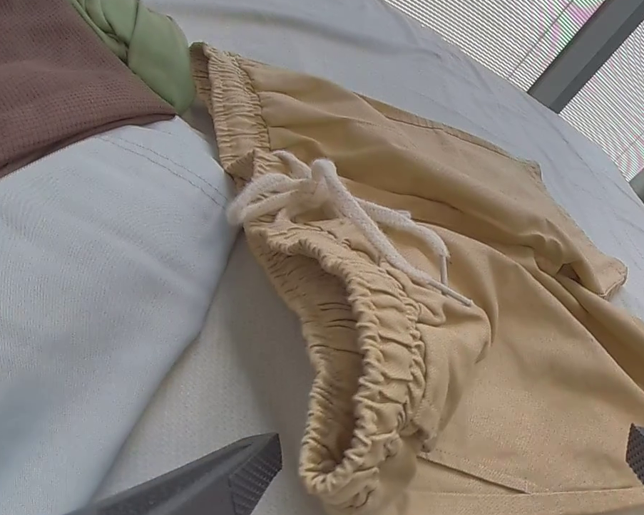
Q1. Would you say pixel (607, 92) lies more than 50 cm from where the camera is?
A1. yes

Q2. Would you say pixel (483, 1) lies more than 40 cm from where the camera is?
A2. yes

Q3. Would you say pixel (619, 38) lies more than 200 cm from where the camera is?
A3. no

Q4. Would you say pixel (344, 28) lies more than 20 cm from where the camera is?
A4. yes

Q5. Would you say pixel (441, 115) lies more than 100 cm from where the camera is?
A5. no

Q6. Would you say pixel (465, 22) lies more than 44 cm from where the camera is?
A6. yes

